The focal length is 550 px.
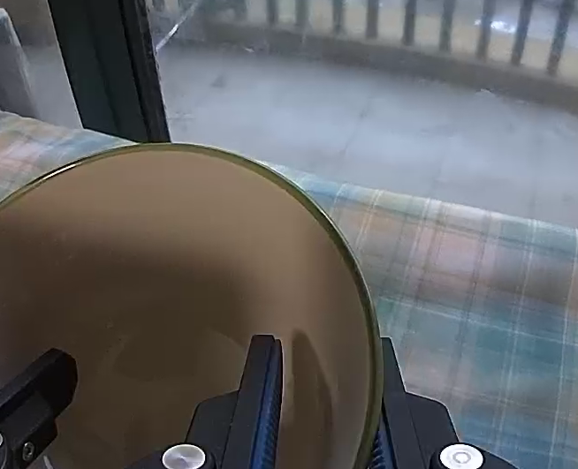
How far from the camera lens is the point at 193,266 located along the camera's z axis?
0.146m

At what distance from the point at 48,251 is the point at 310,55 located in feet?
1.420

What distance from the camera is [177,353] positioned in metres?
0.154

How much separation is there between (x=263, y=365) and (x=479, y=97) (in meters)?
0.445

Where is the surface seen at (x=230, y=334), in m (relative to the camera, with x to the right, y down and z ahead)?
(-0.016, 0.027, 0.146)

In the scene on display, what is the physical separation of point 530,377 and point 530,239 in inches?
3.76

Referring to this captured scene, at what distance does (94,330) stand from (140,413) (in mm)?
28

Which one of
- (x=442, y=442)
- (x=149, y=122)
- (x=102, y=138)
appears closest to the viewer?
(x=442, y=442)

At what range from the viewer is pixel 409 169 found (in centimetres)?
57.6

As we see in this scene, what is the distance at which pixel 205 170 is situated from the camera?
0.446 feet

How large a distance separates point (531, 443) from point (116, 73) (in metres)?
0.543

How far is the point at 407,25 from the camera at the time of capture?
462 millimetres

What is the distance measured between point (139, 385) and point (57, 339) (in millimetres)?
29

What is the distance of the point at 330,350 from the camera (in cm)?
11.1

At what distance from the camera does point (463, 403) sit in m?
0.262

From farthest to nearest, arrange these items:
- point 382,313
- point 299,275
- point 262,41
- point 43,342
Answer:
point 262,41, point 382,313, point 43,342, point 299,275

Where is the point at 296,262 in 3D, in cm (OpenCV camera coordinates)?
(0.2, 0.6, 12.4)

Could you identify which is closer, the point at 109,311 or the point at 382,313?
the point at 109,311

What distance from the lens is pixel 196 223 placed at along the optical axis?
0.463 feet

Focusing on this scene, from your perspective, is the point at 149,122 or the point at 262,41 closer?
the point at 262,41

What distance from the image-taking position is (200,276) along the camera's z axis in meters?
0.146

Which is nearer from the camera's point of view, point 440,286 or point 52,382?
point 52,382

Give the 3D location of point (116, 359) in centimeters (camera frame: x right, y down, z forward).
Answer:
(-5.2, 3.8, 15.6)
